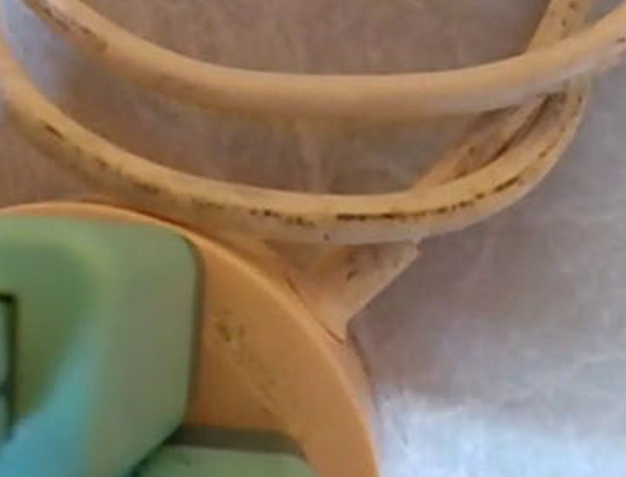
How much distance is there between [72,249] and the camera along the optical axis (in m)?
0.07

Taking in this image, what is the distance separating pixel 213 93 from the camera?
0.12 m

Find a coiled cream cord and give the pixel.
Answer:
(307, 79)

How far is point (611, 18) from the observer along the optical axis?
10.9 cm

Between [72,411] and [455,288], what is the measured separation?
0.08 m

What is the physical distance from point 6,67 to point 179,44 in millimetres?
31

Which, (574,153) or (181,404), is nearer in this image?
(181,404)

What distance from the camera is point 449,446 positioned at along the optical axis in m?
0.13

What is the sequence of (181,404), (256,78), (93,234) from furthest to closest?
1. (256,78)
2. (181,404)
3. (93,234)

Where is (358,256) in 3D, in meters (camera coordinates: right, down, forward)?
(0.008, 0.003, 0.124)

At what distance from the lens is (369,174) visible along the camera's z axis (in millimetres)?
129

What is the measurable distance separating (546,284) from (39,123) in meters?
0.09

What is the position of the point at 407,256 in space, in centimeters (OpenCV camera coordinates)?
(1.6, 0.3, 12.4)

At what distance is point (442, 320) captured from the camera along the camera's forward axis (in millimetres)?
131

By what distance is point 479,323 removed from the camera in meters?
0.13

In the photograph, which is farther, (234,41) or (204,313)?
(234,41)

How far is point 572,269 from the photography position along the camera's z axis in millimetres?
129
